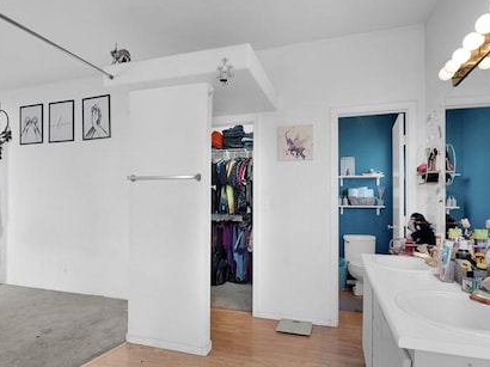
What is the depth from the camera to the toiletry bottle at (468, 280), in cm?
133.8
